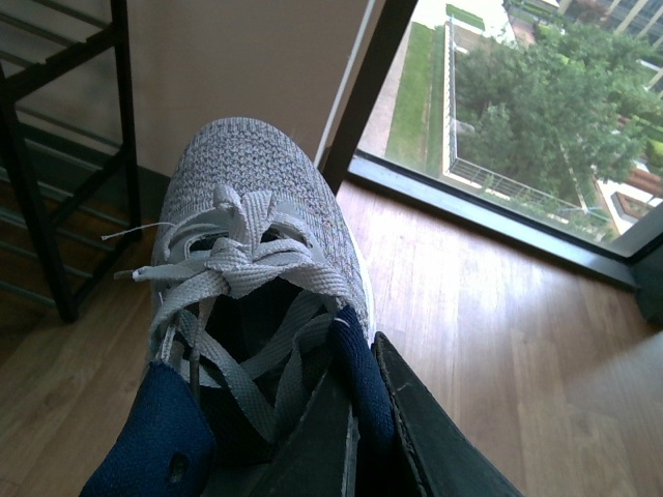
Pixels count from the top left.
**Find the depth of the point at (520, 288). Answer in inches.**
The picture puts the point at (520, 288) at a depth of 40.6 in.

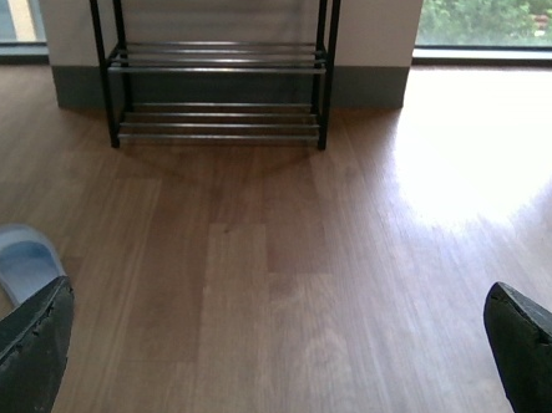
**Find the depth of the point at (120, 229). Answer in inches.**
The picture puts the point at (120, 229) at a depth of 35.0 in.

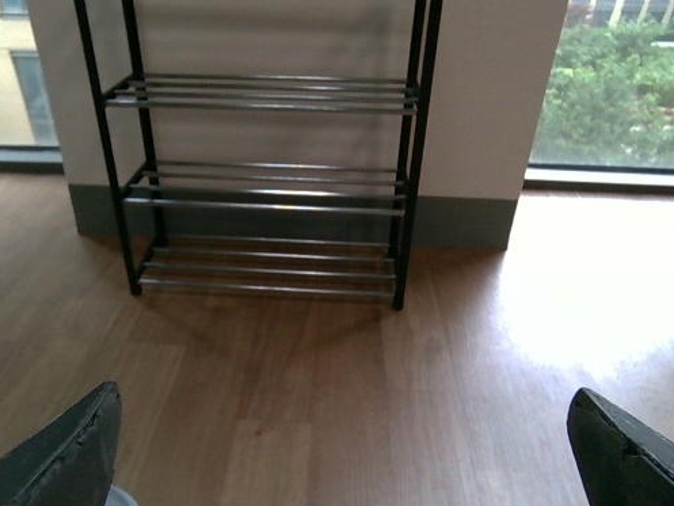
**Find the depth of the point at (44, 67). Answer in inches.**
The picture puts the point at (44, 67) at a depth of 40.1 in.

